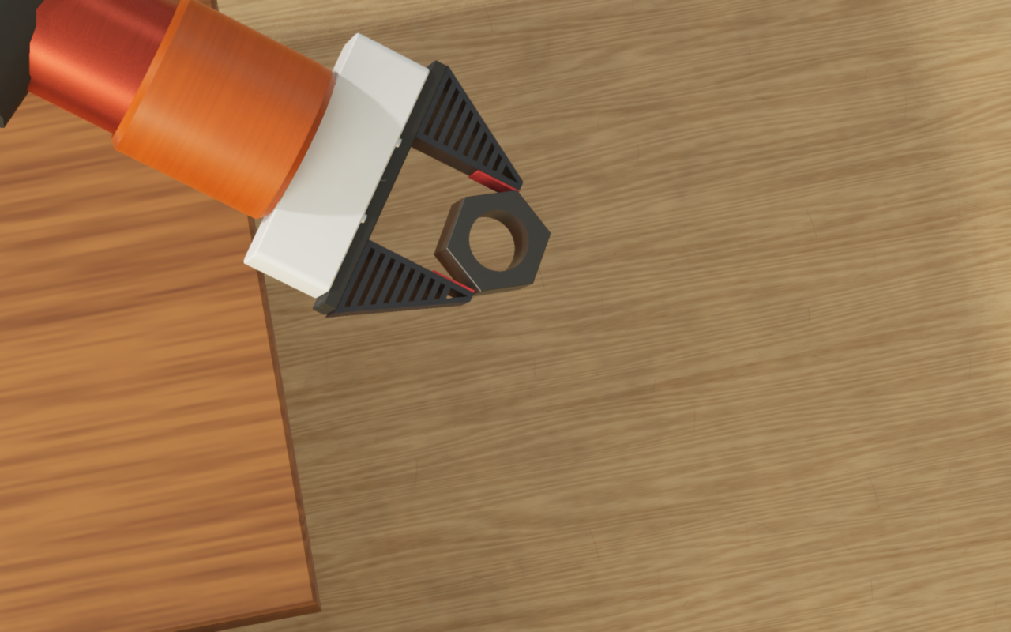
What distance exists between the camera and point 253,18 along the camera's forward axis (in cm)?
202.8

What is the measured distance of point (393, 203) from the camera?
6.520 ft

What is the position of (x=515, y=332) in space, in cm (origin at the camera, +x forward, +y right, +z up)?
(195.9, 0.8, -1.4)

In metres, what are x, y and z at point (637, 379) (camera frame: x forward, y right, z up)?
(1.949, 0.104, -0.050)

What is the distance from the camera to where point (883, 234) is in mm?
1978

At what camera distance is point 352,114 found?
97.3 cm

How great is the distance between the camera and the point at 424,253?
1.976m

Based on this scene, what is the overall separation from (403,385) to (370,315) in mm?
63

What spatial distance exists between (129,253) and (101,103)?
33.6 cm

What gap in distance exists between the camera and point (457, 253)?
982 mm

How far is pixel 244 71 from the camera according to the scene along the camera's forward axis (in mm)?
943

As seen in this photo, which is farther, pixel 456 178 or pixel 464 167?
pixel 456 178

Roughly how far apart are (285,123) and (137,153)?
60 mm

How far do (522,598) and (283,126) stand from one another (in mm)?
1009

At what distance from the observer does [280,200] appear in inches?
37.85

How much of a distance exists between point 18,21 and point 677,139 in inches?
44.25

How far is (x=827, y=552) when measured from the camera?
6.276 feet

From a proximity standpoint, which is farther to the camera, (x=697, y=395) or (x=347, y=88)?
(x=697, y=395)

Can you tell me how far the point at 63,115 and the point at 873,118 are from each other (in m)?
0.889

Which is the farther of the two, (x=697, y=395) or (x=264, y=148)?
(x=697, y=395)

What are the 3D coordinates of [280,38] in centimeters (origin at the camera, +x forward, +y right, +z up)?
(202.4, -18.5, 22.8)
